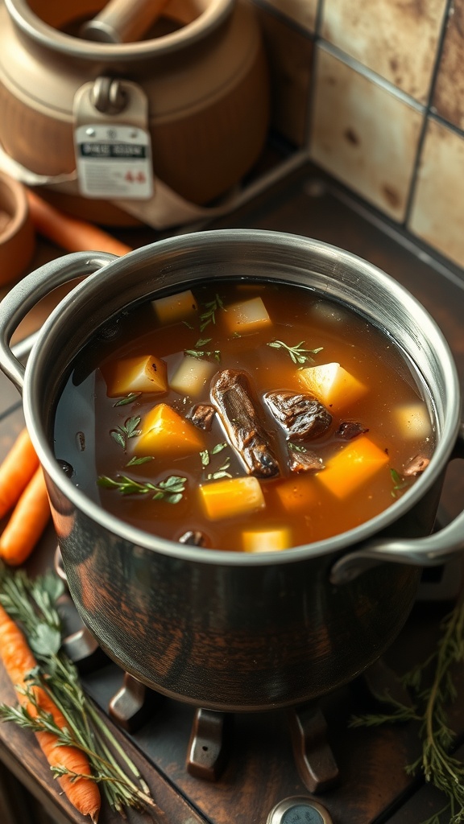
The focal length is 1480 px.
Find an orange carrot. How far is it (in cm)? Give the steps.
Pixel: (71, 230)
Edge pixels: (29, 209), (125, 253)
Apparent size = sqrt((125 - 29)**2 + (253 - 209)**2) = 106 px
Real size ~ 8.8 cm
Depth = focal length * real size / apparent size = 1480 * 8.8 / 106 = 122.9 cm
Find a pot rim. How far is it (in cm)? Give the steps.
Pixel: (231, 555)
Edge pixels: (26, 387), (459, 420)
Apparent size = sqrt((459 - 26)**2 + (420 - 387)**2) = 434 px
Real size ~ 23.2 cm
Depth = focal length * real size / apparent size = 1480 * 23.2 / 434 = 79.1 cm
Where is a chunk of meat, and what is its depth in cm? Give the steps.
Pixel: (243, 422)
Edge pixels: (221, 371), (267, 477)
Apparent size = sqrt((267 - 221)**2 + (477 - 371)**2) = 116 px
Real size ~ 7.0 cm
Depth = focal length * real size / apparent size = 1480 * 7.0 / 116 = 89.3 cm
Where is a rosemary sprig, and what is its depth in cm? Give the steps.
Pixel: (136, 488)
Edge pixels: (97, 482), (184, 491)
Apparent size = sqrt((184 - 97)**2 + (491 - 482)**2) = 87 px
Real size ~ 5.1 cm
Depth = focal length * real size / apparent size = 1480 * 5.1 / 87 = 86.8 cm
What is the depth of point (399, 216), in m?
1.27
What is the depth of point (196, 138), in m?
1.18
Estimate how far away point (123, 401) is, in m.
0.91
